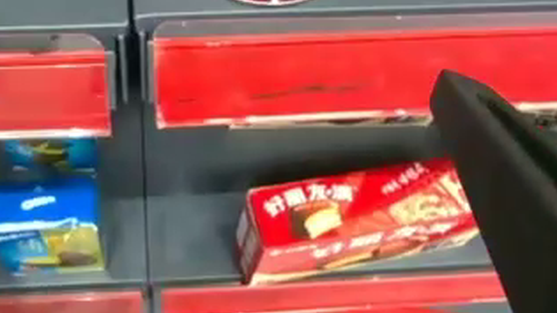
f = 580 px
Depth order question: does the point at <91, 105> come after the point at <144, 191> going away from the camera? Answer: no
The point at <115, 34> is it farther from camera than the point at <211, 255>? Answer: no
How far does the camera sit from the point at <453, 230>? Measure in m. Just the number. Answer: 0.577
